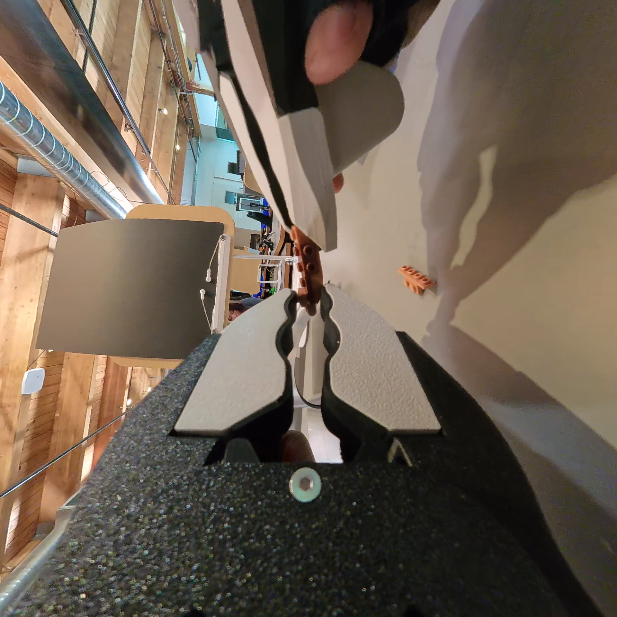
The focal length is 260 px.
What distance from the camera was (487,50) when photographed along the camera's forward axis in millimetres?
127

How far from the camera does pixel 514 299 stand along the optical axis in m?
0.10

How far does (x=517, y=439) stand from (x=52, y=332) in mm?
785

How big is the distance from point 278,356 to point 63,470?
5.24 m

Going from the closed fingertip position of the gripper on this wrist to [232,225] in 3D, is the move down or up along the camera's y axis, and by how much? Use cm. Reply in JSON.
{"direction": "up", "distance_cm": 16.6}

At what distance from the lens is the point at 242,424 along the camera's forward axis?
0.212 feet

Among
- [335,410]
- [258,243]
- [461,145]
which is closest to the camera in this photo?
[335,410]

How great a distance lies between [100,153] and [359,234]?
13.826ft

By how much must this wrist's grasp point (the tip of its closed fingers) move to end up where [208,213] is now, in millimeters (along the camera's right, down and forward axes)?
(-211, -191, 403)

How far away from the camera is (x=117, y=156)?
3.20 m

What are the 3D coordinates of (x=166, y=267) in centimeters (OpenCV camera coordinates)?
(-29.2, -8.4, 53.4)

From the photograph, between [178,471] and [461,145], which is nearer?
[178,471]

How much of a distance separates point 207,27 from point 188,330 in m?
0.48

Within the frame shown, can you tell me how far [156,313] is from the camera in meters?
0.52

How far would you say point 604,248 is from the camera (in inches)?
3.13

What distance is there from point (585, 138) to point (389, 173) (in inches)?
5.50

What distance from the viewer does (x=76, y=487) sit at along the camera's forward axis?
11.744ft

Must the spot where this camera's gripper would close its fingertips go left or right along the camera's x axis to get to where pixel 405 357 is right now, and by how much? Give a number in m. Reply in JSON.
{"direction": "right", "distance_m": 0.032}

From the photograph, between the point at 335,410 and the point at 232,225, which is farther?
the point at 232,225

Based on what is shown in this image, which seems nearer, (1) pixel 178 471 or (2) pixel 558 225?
(1) pixel 178 471

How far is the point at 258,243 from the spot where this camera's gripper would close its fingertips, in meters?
2.29

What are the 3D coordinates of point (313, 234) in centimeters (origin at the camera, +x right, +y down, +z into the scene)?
(0.2, -3.3, 11.6)

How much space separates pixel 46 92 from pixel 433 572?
3.75 meters

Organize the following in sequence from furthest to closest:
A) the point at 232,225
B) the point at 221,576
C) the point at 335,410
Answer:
the point at 232,225 → the point at 335,410 → the point at 221,576

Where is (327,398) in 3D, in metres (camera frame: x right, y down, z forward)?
(0.006, 0.026, 0.075)

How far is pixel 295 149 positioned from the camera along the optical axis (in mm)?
89

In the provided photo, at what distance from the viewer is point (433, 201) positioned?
0.516 feet
